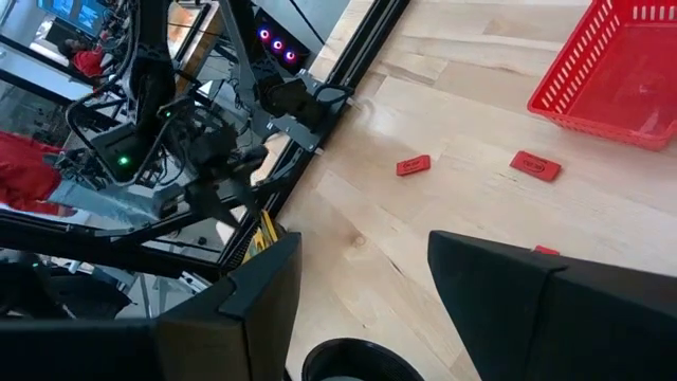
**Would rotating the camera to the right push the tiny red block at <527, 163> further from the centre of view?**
no

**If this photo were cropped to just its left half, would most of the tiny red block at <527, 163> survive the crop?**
no

